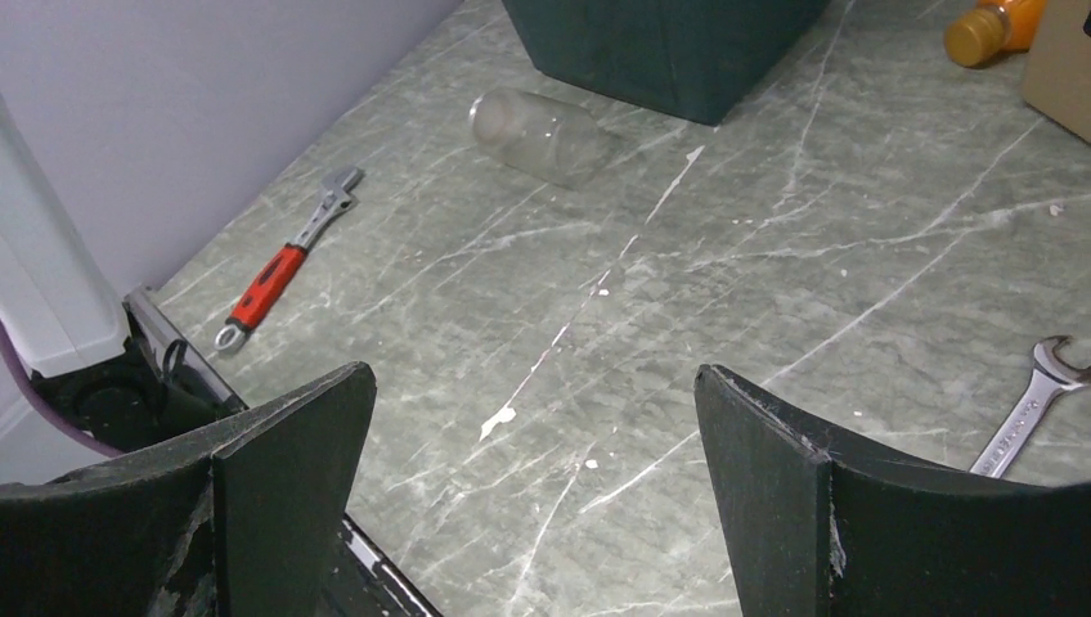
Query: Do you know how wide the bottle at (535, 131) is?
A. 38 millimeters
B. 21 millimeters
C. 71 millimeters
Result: C. 71 millimeters
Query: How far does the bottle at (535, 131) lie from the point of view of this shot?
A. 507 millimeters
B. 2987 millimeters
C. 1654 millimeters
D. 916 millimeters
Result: A. 507 millimeters
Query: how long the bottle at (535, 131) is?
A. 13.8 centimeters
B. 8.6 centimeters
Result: A. 13.8 centimeters
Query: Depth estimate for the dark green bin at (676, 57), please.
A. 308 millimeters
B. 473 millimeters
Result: B. 473 millimeters
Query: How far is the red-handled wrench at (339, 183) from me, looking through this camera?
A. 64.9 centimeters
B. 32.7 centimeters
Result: A. 64.9 centimeters
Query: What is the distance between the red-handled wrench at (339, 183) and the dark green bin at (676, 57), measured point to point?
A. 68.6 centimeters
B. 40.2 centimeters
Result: B. 40.2 centimeters
